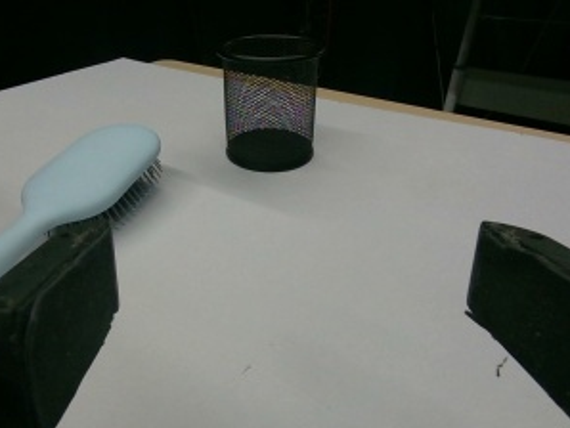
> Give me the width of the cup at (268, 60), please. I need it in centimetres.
I'd put it at 7.6 centimetres.
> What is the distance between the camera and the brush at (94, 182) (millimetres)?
Depth: 278 millimetres.
